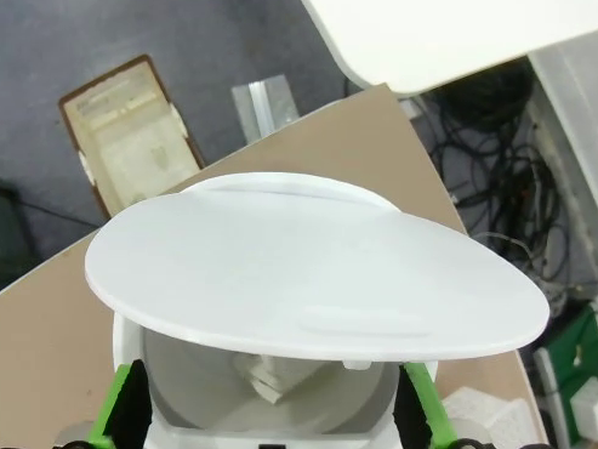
Comparing how far the spot at x=423, y=1 and the spot at x=103, y=295 are from the camera, the farther is the spot at x=423, y=1.
Comparing how far the spot at x=501, y=118 and the white lidded bin at x=307, y=274 are from the camera, the farther is the spot at x=501, y=118.
Comparing how far the spot at x=514, y=6 and the spot at x=191, y=229 are from the camera, the farther is the spot at x=514, y=6.
Comparing how far the spot at x=297, y=299 and the spot at x=453, y=164 are from the camera, the farther is the spot at x=453, y=164.
Between the spot at x=297, y=299 and the spot at x=423, y=1, the distance is 348 millimeters.
From the white lidded bin at x=307, y=274 to the spot at x=191, y=229 it is 37 millimeters.
